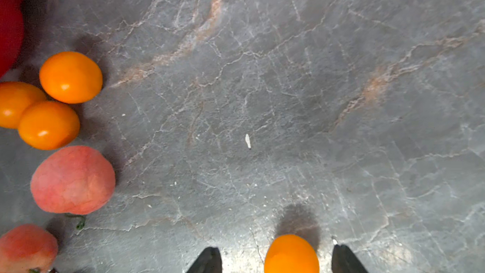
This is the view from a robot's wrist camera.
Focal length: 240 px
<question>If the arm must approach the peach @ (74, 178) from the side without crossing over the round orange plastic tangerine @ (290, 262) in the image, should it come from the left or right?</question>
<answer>left</answer>
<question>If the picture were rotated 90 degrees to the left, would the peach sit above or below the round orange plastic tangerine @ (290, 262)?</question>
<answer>below</answer>
